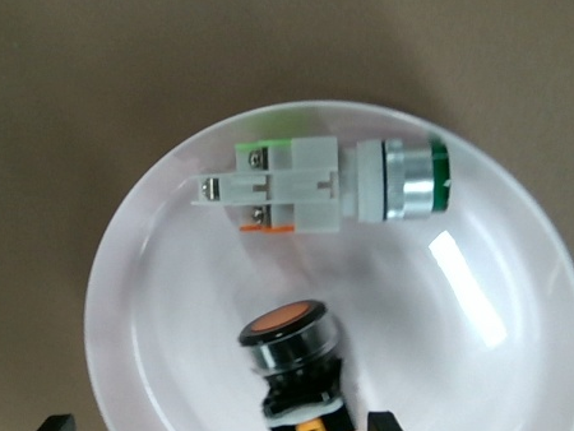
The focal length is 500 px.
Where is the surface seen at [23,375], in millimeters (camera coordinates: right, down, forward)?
(-125, 76, 222)

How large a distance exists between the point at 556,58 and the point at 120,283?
0.181 meters

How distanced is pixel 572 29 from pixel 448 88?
0.138 feet

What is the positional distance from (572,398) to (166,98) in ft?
0.604

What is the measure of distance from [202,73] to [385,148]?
0.081m

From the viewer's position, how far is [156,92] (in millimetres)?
198

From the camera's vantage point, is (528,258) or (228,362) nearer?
(528,258)

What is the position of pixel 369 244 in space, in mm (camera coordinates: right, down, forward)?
(31, 11, 189)

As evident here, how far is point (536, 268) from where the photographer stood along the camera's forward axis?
17.3cm

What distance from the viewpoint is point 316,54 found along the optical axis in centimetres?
18.7

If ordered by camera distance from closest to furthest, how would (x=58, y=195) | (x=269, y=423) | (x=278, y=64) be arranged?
(x=269, y=423) → (x=278, y=64) → (x=58, y=195)

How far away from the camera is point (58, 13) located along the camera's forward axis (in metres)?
0.200

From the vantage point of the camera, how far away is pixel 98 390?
7.68 inches

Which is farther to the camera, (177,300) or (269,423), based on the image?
(177,300)

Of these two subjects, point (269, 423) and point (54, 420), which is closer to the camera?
point (54, 420)

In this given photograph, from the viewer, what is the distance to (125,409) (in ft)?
0.662

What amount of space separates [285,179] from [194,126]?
60 millimetres

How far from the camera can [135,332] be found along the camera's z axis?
20.5 centimetres

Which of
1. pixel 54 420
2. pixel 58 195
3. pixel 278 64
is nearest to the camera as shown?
pixel 54 420

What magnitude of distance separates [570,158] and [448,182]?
54mm

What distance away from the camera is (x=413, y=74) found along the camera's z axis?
7.18 inches

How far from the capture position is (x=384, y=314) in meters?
0.191

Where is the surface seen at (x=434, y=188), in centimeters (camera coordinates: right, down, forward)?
(4.5, -0.8, 15.6)
